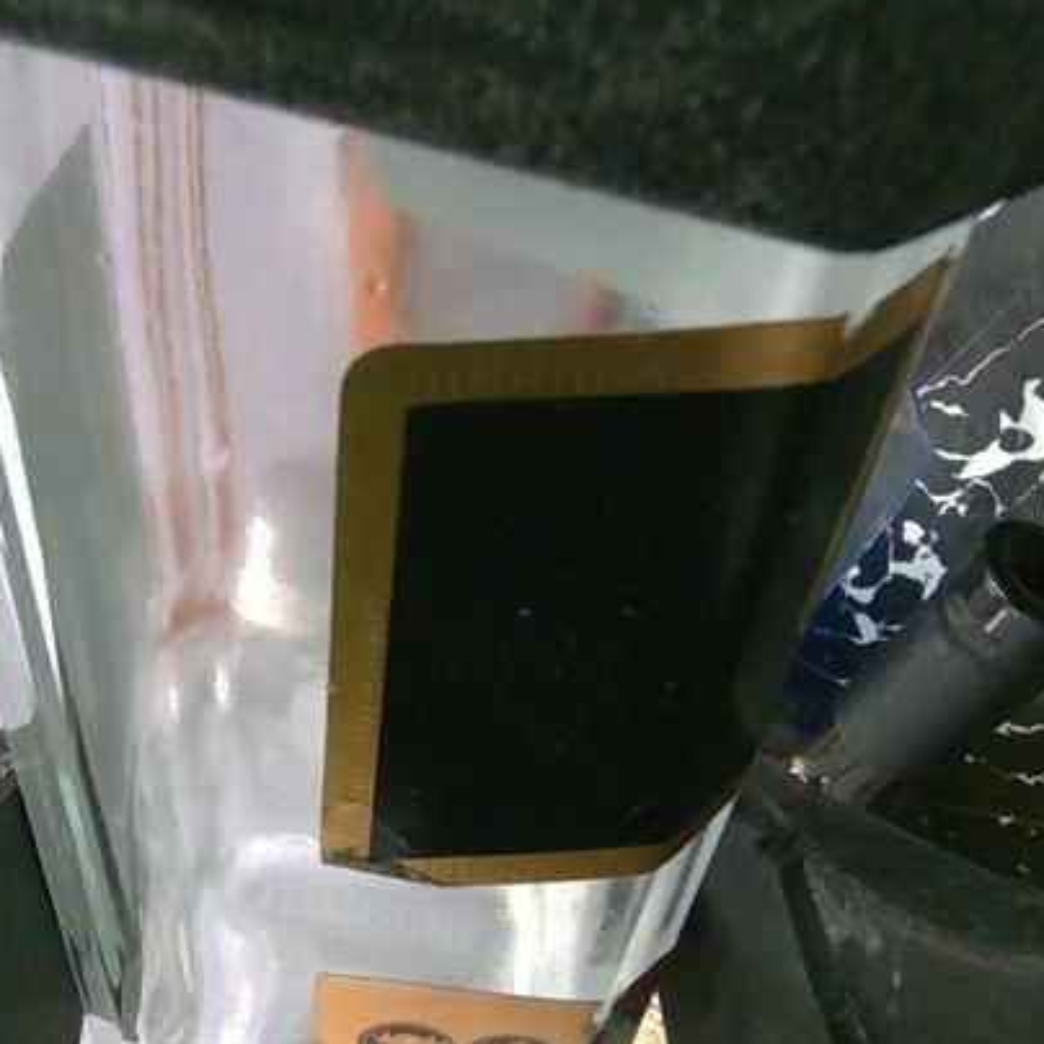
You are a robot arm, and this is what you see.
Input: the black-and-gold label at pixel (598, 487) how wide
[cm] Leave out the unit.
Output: 3.2
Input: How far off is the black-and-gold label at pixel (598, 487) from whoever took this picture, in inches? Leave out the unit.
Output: 2.6
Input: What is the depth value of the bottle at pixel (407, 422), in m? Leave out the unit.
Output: 0.065
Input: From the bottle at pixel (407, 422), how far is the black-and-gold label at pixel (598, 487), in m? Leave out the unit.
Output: 0.012
